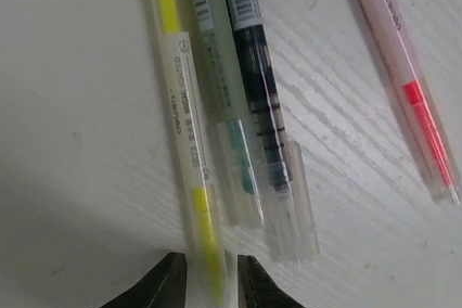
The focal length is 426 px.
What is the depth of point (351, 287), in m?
0.170
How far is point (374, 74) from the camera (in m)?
0.153
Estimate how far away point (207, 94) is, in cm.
13.9
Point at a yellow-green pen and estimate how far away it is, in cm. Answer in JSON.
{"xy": [185, 113], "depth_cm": 13.9}
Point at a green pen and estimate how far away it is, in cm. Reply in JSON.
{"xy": [221, 80], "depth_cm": 13.5}
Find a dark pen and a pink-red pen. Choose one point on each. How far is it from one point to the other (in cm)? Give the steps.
Dark pen: at (256, 92), depth ≈ 13.8 cm
Pink-red pen: at (403, 71), depth ≈ 15.3 cm
Offset across the image ≈ 5.6 cm
Depth offset = 15.3 - 13.8 = 1.5 cm
Distance = √(offset across the image² + depth offset²) = √(5.6² + 1.5²) = 5.8 cm
